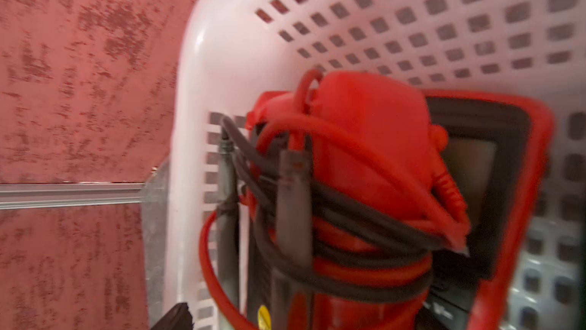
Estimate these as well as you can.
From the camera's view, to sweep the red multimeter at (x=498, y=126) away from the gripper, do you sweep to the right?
Yes

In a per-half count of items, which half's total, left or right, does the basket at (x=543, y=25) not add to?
Left

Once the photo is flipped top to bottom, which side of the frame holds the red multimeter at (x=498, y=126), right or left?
Right

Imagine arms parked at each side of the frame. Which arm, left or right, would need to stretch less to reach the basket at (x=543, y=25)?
Right

